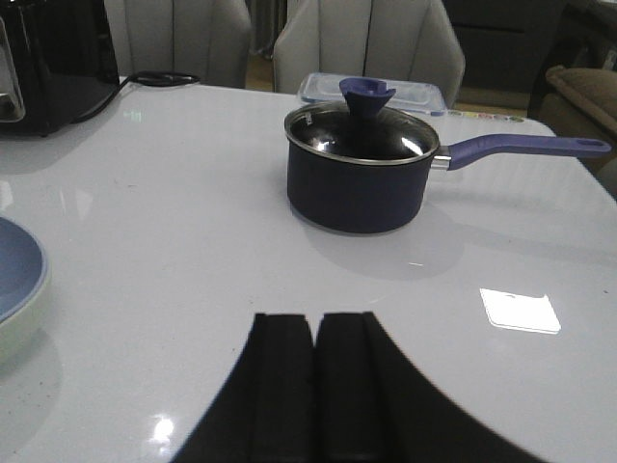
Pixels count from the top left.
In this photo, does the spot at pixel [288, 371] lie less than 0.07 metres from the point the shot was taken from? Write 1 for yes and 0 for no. 0
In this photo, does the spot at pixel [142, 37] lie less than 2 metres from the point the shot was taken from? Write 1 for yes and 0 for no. 1
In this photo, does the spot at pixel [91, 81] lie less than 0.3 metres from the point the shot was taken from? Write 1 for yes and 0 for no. 0
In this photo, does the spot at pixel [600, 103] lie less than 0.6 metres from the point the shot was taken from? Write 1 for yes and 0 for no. 0
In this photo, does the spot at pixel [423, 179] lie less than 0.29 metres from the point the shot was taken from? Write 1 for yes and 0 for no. 0
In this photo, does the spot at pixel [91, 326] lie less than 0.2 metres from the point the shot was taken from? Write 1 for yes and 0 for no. 0
